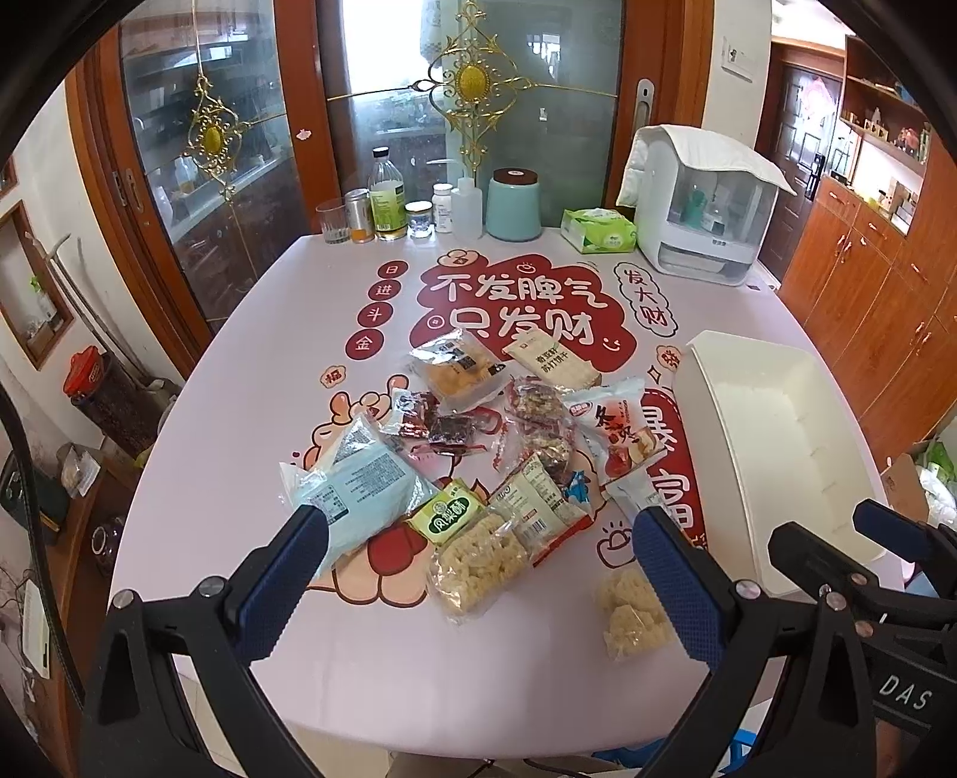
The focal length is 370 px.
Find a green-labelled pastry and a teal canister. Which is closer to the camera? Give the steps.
Green-labelled pastry: at (447, 513), depth ≈ 32.6 cm
Teal canister: at (513, 207), depth ≈ 62.5 cm
Depths: 32.6 < 62.5
Closer: green-labelled pastry
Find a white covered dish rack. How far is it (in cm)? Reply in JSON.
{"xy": [700, 210], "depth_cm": 50.8}
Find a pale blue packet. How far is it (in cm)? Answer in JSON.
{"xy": [353, 485], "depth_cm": 31.5}
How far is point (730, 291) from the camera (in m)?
0.606
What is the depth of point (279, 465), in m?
0.373
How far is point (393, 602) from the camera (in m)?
0.288
